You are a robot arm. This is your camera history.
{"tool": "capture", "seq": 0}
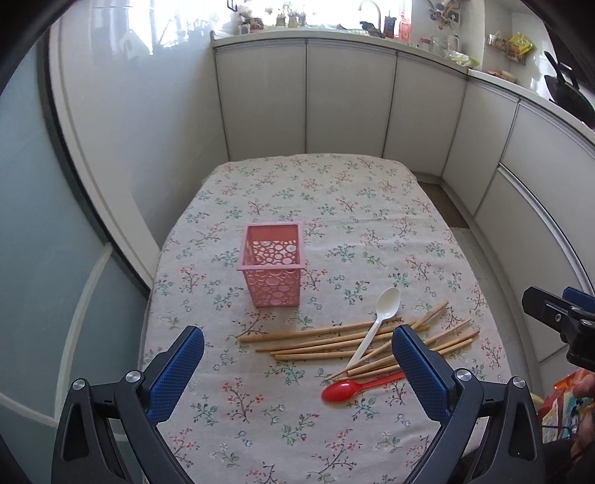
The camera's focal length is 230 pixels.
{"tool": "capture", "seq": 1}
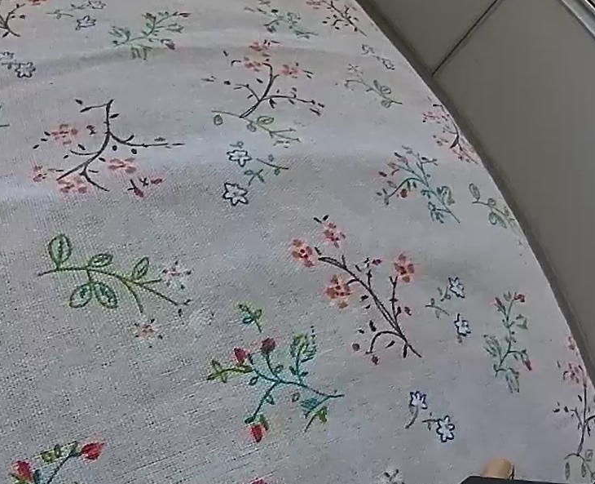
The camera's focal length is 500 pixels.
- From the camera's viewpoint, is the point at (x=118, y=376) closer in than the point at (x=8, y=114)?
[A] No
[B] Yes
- [B] Yes
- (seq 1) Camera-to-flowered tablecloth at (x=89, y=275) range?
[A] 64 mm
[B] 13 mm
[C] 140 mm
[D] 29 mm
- [C] 140 mm
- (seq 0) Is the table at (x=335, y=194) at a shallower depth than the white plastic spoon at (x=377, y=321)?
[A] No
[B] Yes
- [A] No
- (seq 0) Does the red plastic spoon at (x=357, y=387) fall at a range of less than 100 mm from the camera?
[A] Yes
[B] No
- [B] No
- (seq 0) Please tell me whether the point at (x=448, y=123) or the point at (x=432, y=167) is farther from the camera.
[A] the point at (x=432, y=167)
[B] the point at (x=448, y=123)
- [A] the point at (x=432, y=167)
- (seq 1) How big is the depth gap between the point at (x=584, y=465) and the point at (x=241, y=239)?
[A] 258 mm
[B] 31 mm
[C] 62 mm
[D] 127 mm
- [B] 31 mm
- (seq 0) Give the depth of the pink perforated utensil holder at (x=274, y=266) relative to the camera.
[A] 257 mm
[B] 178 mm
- [A] 257 mm
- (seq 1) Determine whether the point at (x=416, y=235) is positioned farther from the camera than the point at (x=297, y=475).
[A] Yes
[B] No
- [A] Yes
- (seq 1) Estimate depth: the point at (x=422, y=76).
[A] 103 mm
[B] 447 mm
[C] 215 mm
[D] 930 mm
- [D] 930 mm
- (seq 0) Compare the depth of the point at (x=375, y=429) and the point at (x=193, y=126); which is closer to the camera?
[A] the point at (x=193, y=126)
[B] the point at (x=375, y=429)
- [B] the point at (x=375, y=429)
